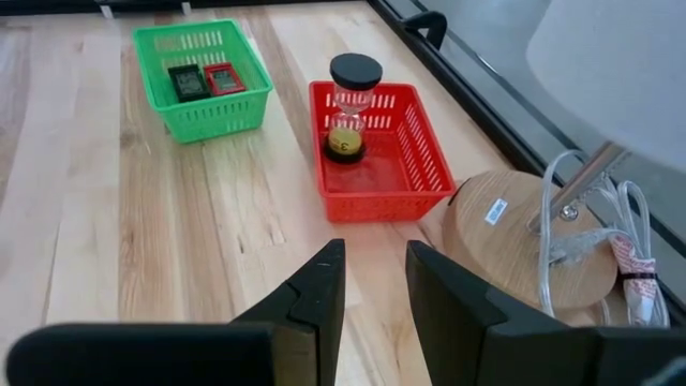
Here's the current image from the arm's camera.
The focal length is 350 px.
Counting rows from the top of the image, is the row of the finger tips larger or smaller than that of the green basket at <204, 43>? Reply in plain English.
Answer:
The row number is larger for the finger tips.
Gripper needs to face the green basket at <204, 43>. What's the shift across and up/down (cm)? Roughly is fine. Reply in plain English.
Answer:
To face the green basket at <204, 43> head-on, the hand should translate 18cm left and 8cm up.
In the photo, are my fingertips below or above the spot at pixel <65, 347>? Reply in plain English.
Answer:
The fingertips appear above the spot at pixel <65, 347> in the photo.
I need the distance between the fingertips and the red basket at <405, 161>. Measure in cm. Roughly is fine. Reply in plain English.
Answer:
From the end effector fingertips to the red basket at <405, 161> it is 27cm.
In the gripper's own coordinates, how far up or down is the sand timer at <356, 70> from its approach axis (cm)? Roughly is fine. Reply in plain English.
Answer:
In the gripper frame, the vertical correction needed to align with the sand timer at <356, 70> is 5cm up.
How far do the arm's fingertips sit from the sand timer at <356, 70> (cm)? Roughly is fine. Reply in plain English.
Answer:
The sand timer sits 23cm from the gripper's fingertips.
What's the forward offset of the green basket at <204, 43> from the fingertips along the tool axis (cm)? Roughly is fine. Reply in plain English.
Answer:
Moving straight along its axis, the tool tip reaches the level of the green basket at <204, 43> after 36cm.
